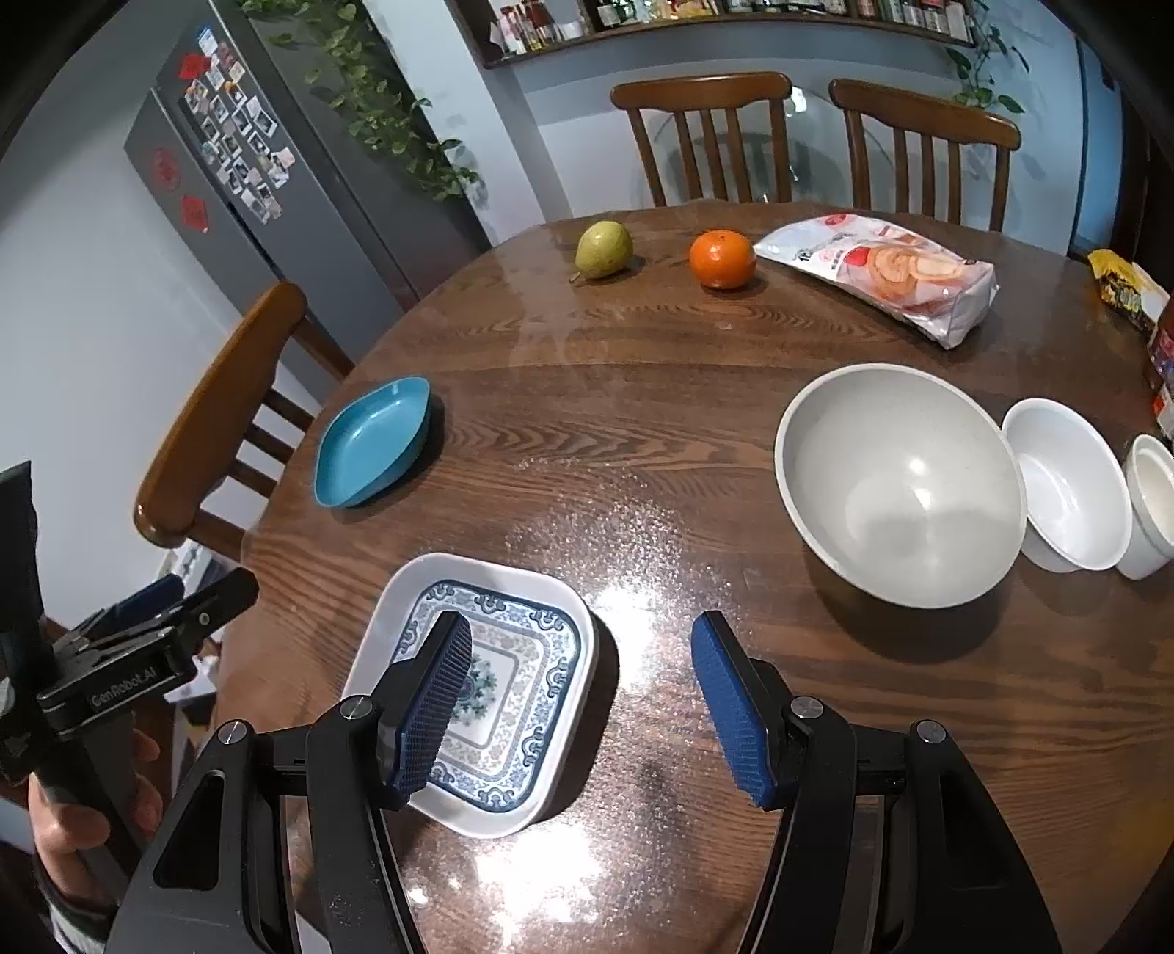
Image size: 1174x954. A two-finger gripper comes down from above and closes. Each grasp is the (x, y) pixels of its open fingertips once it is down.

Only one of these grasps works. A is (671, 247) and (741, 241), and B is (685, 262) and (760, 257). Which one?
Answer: B

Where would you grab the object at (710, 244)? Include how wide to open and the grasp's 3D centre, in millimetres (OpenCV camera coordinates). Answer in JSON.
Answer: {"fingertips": [[677, 266], [770, 269]], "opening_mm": 88, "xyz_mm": [128, -216, 361]}

